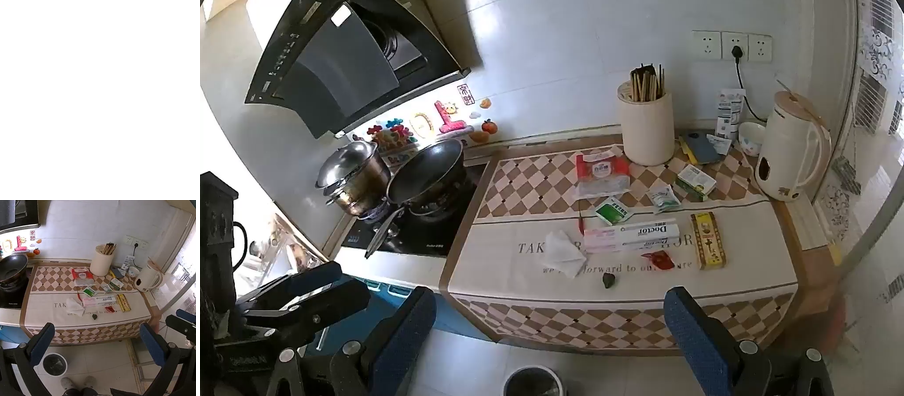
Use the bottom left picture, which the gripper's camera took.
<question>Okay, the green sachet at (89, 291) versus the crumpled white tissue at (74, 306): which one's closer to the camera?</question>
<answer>The crumpled white tissue</answer>
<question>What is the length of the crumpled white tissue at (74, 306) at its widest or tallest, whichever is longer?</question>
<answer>About 4.7 inches</answer>
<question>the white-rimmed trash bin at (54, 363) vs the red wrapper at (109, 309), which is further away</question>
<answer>The white-rimmed trash bin</answer>
